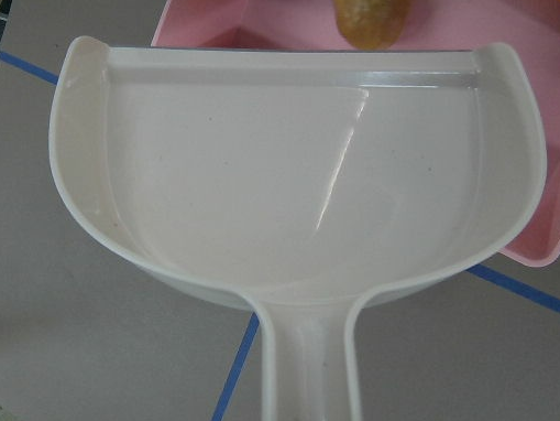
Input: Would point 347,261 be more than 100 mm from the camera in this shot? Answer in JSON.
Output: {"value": true}
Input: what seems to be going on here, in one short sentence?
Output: it looks like the pan is being held over the pink tray, maybe to scoop up the brownish-yellow item in it.
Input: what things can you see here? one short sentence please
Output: a white scoop-like pan with a handle, a pink tray, a brownish-yellow lump and blue lines on a grey surface.
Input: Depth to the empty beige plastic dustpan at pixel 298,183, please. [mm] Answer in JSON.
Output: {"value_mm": 235}
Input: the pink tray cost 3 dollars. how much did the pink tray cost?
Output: 3 dollars
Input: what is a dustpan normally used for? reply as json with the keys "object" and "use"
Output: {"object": "dustpan", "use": "collecting swept-up dust and debris"}
